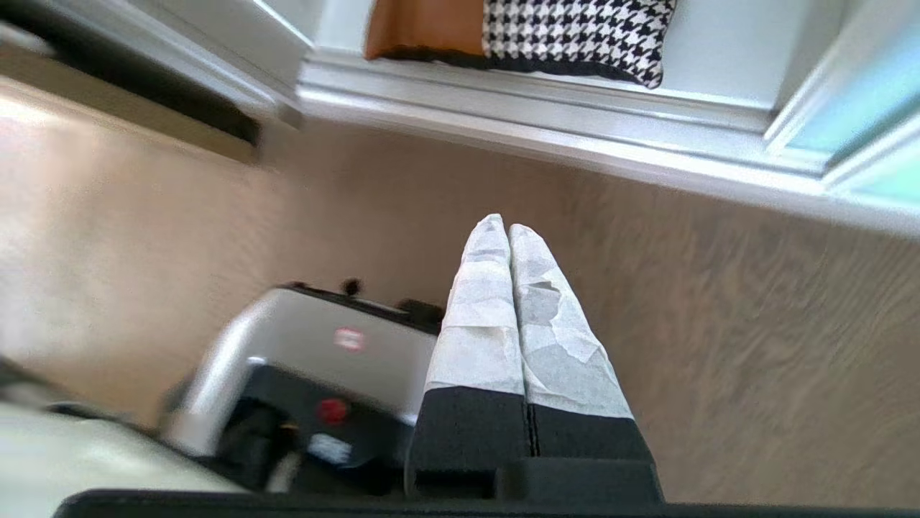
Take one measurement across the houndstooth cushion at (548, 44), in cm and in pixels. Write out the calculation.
Real size ≈ 22.5 cm
Opposite edges: (482, 44), (662, 44)
Apparent size = 662 - 482 = 180 px
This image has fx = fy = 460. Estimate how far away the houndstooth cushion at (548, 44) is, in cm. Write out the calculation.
Distance from the camera = focal length × real size / apparent size = 460 × 22.5 / 180 = 57.5 cm
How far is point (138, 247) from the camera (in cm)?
102.8
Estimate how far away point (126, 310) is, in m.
1.027
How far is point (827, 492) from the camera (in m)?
0.596
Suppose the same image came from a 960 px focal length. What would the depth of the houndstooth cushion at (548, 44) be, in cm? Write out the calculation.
Distance from the camera = focal length × real size / apparent size = 960 × 22.5 / 180 = 120.0 cm
